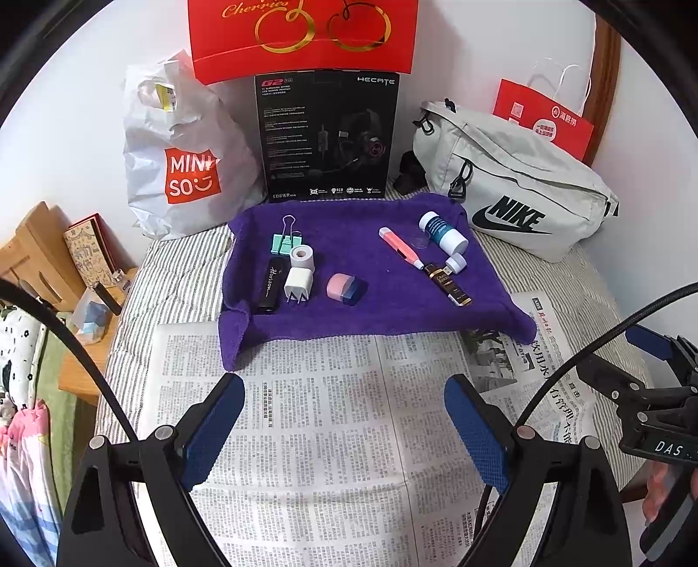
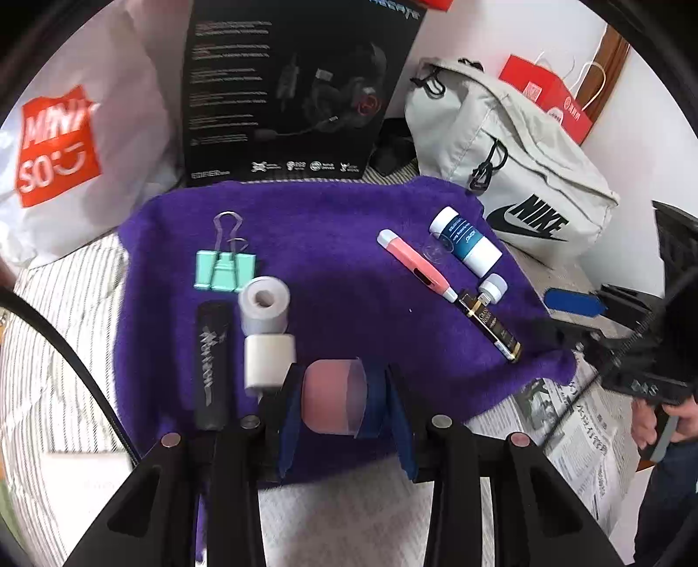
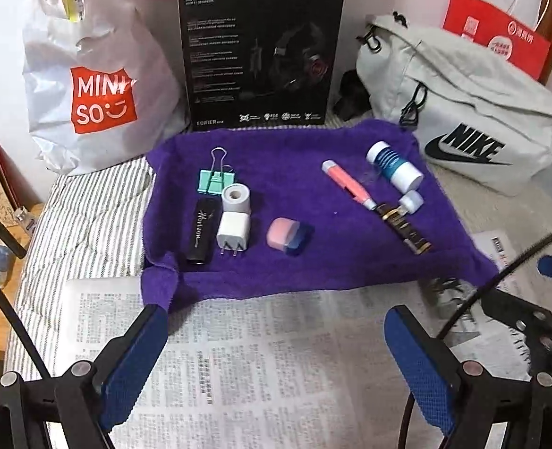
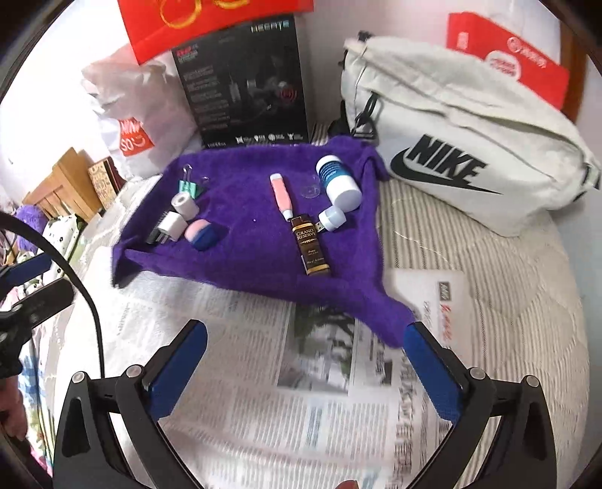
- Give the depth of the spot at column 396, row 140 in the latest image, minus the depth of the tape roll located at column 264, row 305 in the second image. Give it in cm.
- 9.1 cm.
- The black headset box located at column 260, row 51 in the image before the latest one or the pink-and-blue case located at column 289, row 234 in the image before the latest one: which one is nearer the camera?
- The pink-and-blue case.
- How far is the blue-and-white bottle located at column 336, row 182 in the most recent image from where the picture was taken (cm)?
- 24.8 cm.
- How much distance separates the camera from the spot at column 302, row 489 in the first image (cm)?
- 19.2 cm.
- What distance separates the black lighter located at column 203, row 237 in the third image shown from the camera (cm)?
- 28.4 cm.
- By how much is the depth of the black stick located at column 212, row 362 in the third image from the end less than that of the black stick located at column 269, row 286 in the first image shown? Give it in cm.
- 17.5 cm.
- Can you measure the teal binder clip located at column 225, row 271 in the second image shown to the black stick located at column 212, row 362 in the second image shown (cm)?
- 6.4 cm.
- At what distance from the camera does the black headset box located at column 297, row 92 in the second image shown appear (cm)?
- 18.7 cm.
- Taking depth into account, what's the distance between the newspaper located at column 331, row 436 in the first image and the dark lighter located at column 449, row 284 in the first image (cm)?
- 22.9 cm.
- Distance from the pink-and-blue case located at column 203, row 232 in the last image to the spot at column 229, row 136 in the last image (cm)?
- 22.9 cm.
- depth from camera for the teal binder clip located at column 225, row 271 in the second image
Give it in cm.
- 16.9 cm.
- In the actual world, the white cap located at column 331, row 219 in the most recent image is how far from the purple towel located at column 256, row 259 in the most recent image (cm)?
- 9.0 cm.
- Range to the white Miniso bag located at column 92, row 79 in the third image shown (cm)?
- 25.5 cm.
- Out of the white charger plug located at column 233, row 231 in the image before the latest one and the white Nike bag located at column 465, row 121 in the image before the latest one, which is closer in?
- The white charger plug.
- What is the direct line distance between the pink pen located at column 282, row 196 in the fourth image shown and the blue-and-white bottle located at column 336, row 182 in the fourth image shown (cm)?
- 7.0 cm.
